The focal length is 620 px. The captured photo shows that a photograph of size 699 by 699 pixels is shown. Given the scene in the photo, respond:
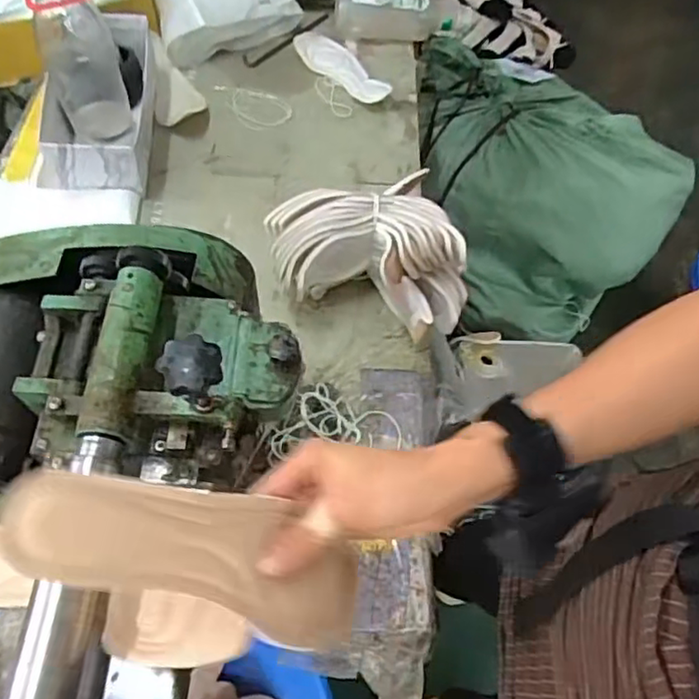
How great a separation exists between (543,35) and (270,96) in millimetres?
996

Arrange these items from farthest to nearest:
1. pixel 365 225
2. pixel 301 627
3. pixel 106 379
pixel 365 225
pixel 106 379
pixel 301 627

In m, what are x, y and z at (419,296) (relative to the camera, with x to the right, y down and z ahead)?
(0.079, -0.060, 0.712)

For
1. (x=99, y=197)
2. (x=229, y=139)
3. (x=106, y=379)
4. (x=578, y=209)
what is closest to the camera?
(x=106, y=379)

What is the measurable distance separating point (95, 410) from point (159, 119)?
664 mm

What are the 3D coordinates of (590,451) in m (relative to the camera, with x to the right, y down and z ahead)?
(0.141, 0.060, 0.370)

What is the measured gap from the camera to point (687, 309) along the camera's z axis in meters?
0.38

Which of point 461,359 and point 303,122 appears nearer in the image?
point 303,122

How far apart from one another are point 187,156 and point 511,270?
0.72 m

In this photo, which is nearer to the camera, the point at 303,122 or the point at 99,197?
the point at 99,197

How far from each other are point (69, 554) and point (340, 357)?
19.23 inches

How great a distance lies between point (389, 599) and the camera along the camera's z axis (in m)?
0.61

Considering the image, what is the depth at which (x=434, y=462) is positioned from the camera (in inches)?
14.02

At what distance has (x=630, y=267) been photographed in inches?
47.23

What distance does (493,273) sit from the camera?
1328 mm

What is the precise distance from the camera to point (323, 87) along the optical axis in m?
1.02

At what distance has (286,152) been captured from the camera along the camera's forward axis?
37.00 inches

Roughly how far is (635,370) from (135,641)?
0.33m

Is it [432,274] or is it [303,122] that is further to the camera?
[303,122]

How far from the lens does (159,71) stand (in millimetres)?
977

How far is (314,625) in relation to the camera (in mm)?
343

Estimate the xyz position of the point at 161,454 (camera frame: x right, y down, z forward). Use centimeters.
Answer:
(-13.4, 7.4, 43.8)

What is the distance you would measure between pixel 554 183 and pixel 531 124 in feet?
0.46
